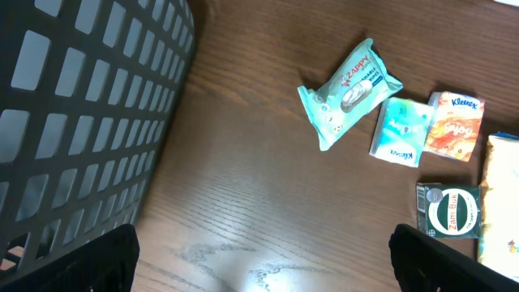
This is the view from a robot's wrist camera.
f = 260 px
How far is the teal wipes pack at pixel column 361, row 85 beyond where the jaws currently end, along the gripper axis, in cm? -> ~22.6 cm.
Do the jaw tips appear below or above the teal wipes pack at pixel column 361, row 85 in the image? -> Below.
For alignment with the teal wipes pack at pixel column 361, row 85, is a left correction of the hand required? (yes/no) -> No.
